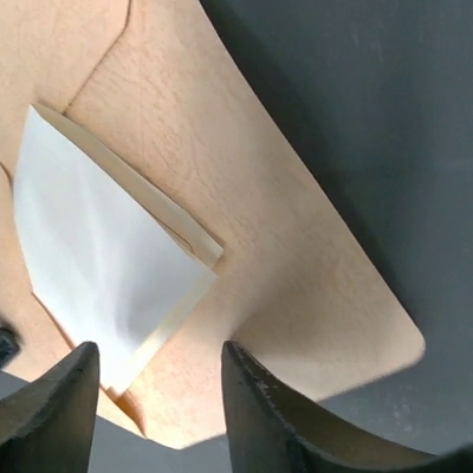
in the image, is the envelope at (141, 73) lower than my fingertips no
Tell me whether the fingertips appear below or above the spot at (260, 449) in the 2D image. above
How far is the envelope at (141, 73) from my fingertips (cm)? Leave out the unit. 8.2
